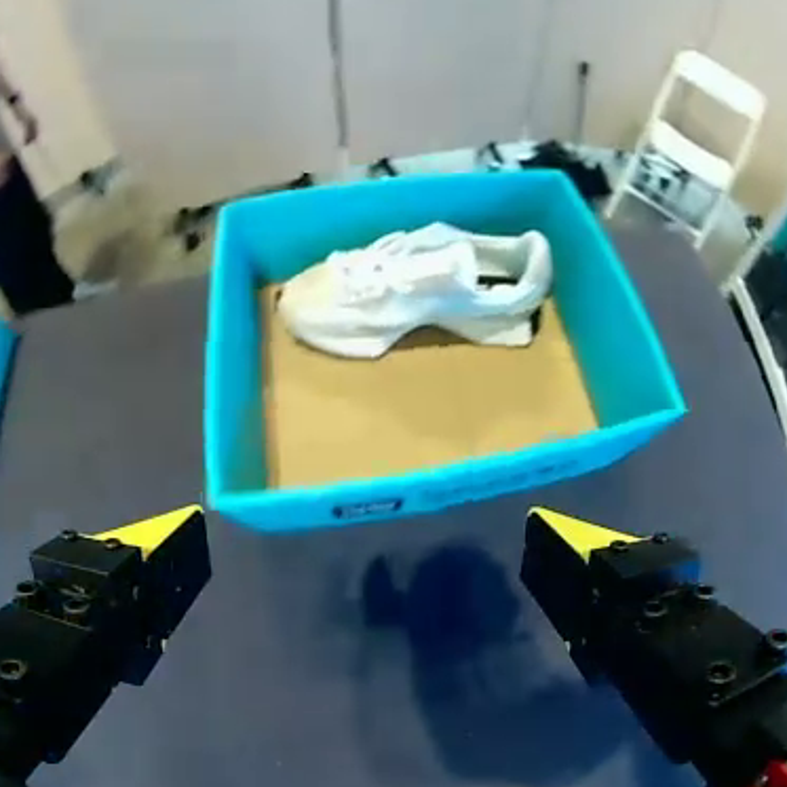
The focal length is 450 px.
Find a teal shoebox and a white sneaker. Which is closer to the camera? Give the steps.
Teal shoebox: at (279, 235), depth ≈ 47.0 cm
White sneaker: at (475, 288), depth ≈ 40.6 cm
Depths: 40.6 < 47.0
Closer to the camera: white sneaker
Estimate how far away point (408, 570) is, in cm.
37.8
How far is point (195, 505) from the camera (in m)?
0.414
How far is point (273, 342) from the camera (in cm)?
49.7
